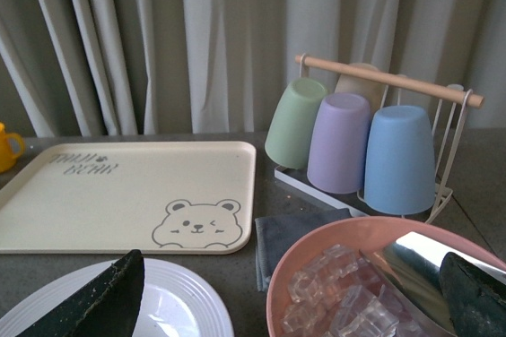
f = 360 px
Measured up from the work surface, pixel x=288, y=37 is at 176mm.
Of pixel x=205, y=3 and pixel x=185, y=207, pixel x=185, y=207 is lower.
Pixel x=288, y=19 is 204mm above the work surface.
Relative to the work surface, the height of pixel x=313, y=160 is 84mm.
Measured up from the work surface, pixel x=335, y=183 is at 68mm.
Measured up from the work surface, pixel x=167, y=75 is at 113mm.
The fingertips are 233mm off the work surface.
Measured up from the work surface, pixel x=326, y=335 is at 59mm.
